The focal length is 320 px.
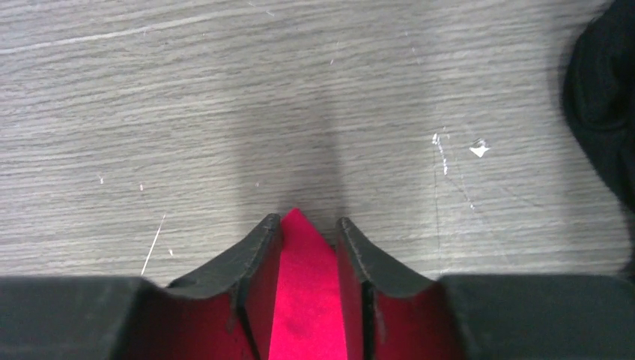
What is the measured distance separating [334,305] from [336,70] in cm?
11.0

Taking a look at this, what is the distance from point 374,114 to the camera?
14.3 cm

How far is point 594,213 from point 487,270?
0.052 metres

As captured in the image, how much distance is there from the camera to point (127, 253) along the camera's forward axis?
0.163 metres

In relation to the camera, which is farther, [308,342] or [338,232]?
[308,342]

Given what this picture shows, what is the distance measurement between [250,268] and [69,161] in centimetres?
13.1

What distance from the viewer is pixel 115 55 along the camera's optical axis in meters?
0.149

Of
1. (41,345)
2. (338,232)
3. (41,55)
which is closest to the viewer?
(41,345)

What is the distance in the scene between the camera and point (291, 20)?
0.460 feet

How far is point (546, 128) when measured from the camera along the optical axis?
138 mm

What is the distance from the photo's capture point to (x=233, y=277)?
0.078m

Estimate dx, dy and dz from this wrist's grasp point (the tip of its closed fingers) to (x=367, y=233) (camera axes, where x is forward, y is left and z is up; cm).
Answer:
(0.2, -2.8, -0.5)

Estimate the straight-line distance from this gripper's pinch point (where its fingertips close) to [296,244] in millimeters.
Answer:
13

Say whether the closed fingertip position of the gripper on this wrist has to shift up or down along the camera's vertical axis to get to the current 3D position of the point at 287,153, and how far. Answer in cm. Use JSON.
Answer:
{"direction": "up", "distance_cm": 3.2}

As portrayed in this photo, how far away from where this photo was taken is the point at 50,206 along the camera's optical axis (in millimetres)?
163

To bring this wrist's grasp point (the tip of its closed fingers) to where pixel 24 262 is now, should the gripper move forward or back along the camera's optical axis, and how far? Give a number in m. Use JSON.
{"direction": "forward", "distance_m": 0.020}

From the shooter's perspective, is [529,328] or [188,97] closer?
[529,328]

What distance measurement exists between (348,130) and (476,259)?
0.274ft

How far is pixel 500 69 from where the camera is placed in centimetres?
13.6

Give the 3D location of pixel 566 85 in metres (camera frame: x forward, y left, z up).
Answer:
(0.133, -0.105, 0.041)

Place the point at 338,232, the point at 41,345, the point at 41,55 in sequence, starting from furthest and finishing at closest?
the point at 41,55
the point at 338,232
the point at 41,345

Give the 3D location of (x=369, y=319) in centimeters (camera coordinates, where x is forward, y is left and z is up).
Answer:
(6.3, -1.1, -2.7)

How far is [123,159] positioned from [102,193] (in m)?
0.022

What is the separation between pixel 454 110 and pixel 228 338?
0.127m

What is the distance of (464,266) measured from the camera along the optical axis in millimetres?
150

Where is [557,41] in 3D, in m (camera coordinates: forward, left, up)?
(0.133, -0.101, 0.059)

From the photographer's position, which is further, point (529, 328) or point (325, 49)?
point (325, 49)
